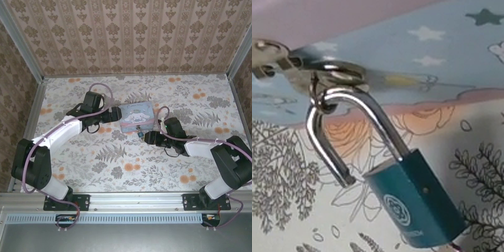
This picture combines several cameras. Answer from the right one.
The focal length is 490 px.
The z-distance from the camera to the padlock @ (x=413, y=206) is 122 mm.
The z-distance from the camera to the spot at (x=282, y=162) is 212 mm.
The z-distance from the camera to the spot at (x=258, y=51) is 109 mm.
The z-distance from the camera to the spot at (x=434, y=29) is 94 mm.
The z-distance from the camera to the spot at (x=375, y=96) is 145 mm.
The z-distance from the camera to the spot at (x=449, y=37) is 97 mm.
